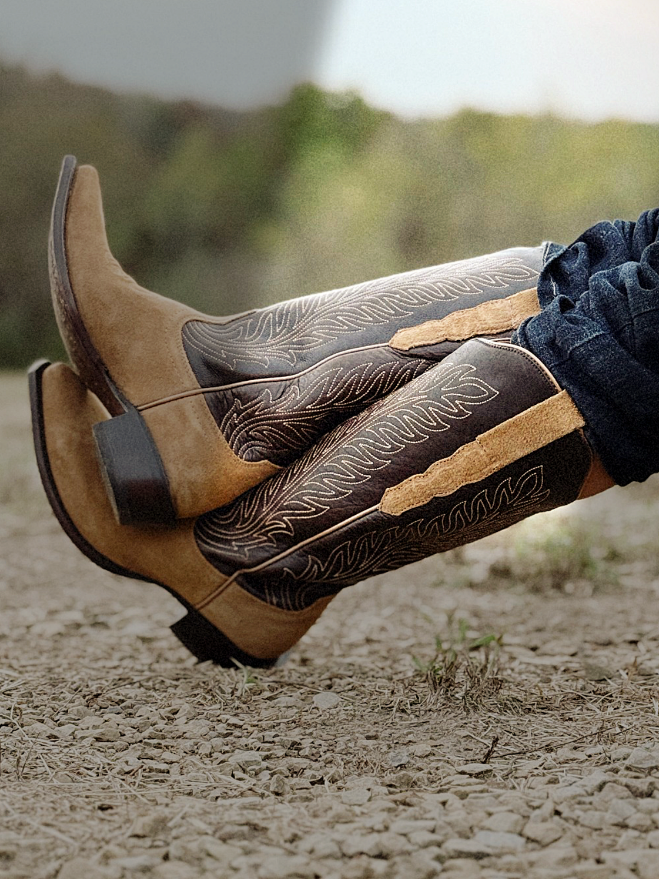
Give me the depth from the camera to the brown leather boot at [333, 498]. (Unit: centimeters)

112.1 centimeters from the camera.

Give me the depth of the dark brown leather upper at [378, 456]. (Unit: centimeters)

110.1 centimeters from the camera.

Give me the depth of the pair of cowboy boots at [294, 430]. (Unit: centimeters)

115.7 centimeters from the camera.

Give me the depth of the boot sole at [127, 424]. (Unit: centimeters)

114.6 centimeters from the camera.

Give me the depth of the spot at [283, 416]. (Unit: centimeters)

115.5 centimeters from the camera.

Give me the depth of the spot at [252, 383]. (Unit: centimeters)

116.6 centimeters from the camera.

